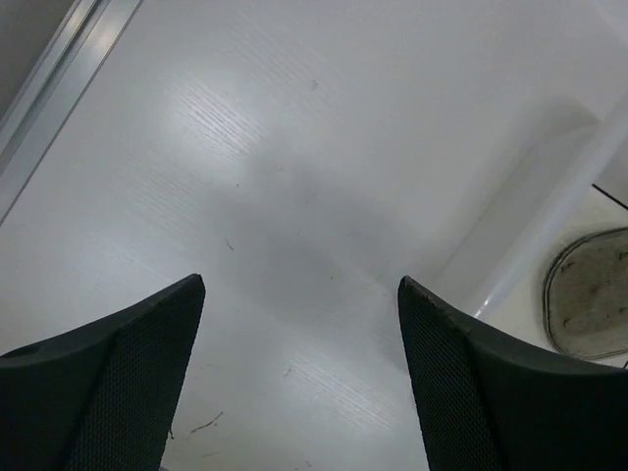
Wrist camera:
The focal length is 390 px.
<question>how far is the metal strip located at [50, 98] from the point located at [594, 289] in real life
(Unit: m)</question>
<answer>0.562</answer>
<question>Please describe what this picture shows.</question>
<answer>The picture shows two dark gripper fingers in front of a smooth, pale grey surface with scattered small marks, with a metallic strip at the upper left and a raised pale edge beside a dark-rimmed, rounded shape at the right.</answer>
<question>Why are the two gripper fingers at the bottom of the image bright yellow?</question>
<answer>The two gripper fingers are not yellow; they are black.</answer>
